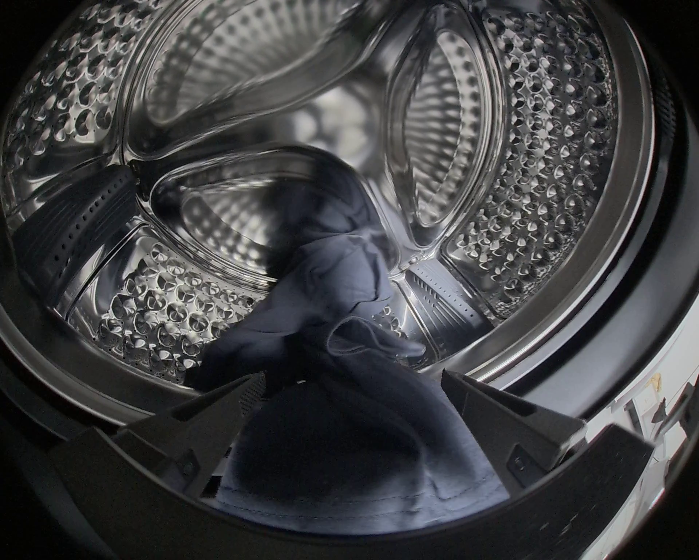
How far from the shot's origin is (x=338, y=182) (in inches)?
8.10

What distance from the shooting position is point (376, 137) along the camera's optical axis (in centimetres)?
17.2

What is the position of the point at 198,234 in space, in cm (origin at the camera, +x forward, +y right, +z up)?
(22.1, -21.5, 6.3)

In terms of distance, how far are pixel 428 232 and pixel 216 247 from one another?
342mm

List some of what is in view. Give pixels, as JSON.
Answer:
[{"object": "garment", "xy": [342, 306]}, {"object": "drum", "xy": [553, 146]}]

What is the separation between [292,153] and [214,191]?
11.3 centimetres

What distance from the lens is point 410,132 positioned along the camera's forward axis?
7.05 inches

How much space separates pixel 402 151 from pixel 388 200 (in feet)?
0.214

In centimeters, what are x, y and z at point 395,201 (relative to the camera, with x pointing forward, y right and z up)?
(24.0, 6.2, 10.3)

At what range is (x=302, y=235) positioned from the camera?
28.1 cm

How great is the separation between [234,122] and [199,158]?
0.192ft

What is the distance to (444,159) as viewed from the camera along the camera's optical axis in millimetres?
230

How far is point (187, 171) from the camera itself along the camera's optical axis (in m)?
0.158

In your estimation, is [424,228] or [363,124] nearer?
[363,124]

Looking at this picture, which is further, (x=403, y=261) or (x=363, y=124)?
(x=403, y=261)

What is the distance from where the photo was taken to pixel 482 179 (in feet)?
0.790

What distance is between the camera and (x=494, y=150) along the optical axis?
0.689 feet

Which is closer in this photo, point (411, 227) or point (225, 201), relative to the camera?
point (225, 201)
